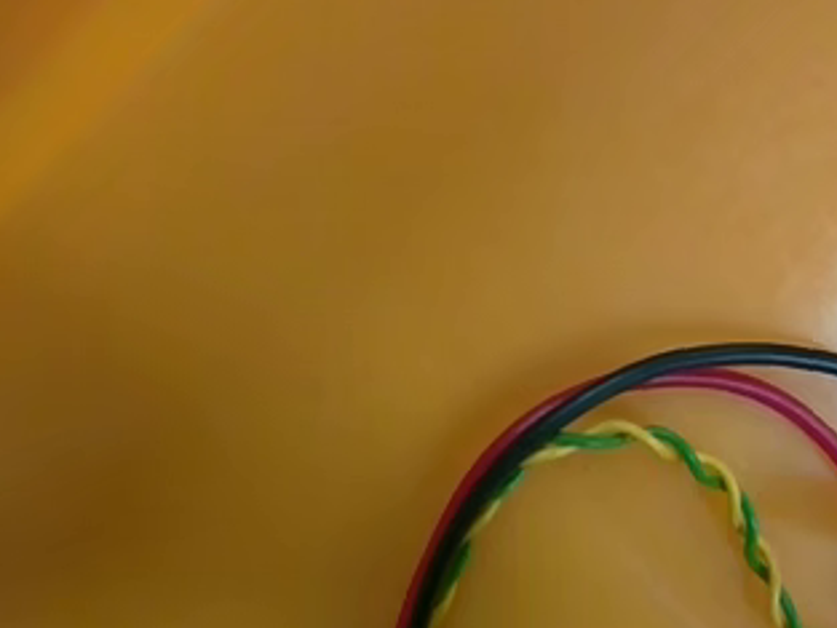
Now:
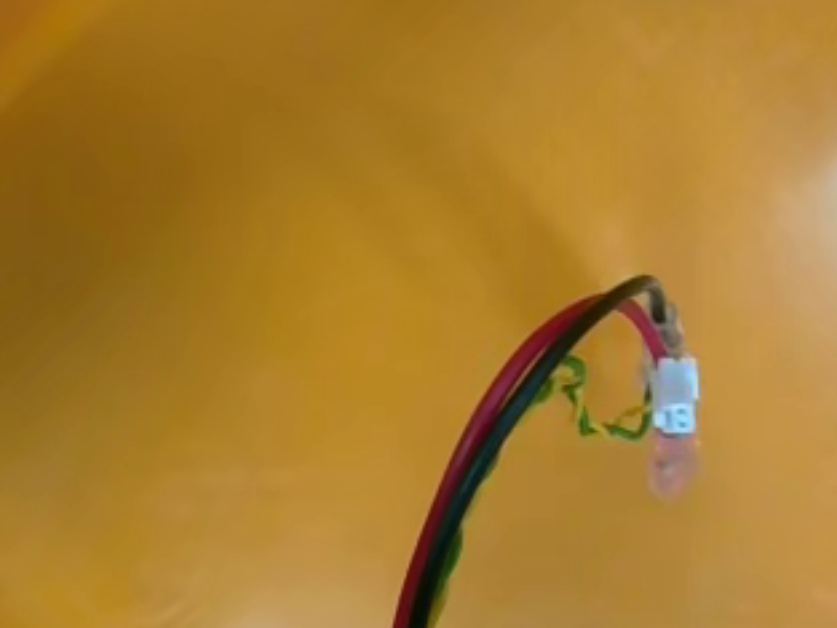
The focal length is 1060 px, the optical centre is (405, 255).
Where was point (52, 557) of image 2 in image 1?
out of view
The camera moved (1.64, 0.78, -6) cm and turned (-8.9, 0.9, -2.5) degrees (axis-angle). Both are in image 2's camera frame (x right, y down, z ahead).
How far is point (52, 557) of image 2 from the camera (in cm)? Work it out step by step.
Match in image 1: out of view, so can't triangulate
Depth ~ 17.6 cm
